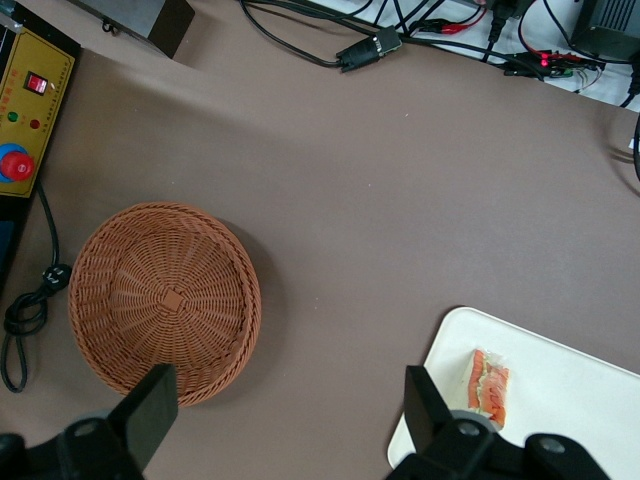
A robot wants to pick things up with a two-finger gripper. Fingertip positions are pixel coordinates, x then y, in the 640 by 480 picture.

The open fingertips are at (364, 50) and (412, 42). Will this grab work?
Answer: No

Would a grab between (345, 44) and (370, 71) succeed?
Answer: Yes

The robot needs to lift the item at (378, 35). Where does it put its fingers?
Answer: [[369, 32], [382, 66]]

